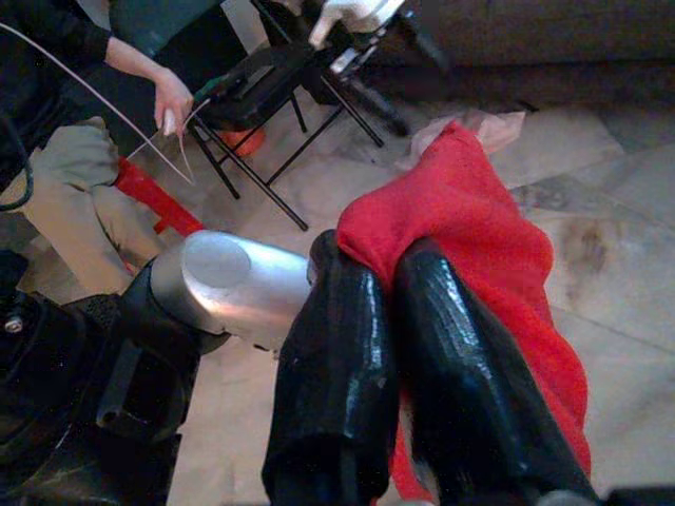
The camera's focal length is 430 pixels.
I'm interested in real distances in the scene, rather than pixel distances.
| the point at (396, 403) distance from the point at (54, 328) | 21.5 centimeters |
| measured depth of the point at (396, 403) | 6.3 centimeters |
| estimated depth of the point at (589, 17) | 85.4 centimeters |
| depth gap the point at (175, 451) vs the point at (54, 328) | 5.0 centimeters |
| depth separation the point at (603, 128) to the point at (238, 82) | 29.7 centimeters |
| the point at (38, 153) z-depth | 91.3 centimeters |
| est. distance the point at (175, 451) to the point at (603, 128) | 109.7 centimeters |
